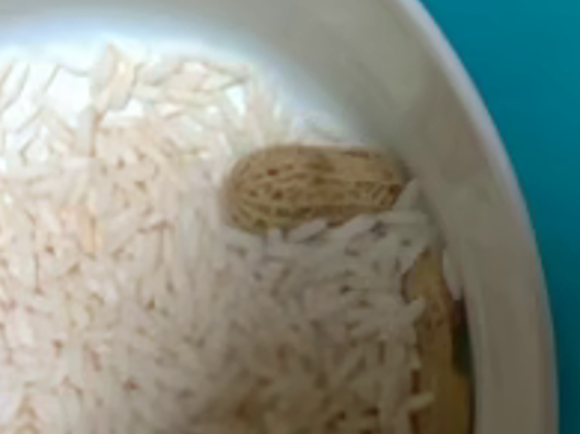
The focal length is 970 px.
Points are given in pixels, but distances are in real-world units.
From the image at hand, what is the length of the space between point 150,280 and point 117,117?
0.067 ft

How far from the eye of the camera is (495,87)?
131 millimetres

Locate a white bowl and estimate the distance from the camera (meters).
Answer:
[31,277], 0.129 meters

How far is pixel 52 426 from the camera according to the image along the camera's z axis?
0.424 feet

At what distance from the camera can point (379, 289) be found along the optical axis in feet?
0.381

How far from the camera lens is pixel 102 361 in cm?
12.8

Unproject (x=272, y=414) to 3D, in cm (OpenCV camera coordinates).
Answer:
(-0.2, 2.4, 12.2)

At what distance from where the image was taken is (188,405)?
125 mm

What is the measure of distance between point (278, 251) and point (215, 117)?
0.060 feet

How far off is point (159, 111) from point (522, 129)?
47 mm

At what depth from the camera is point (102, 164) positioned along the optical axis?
0.422 ft

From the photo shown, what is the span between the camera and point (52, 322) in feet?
0.423

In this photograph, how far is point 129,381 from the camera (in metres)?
0.127

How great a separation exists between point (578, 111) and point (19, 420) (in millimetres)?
81

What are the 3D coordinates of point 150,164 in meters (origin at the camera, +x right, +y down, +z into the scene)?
(-0.016, -0.006, 0.127)
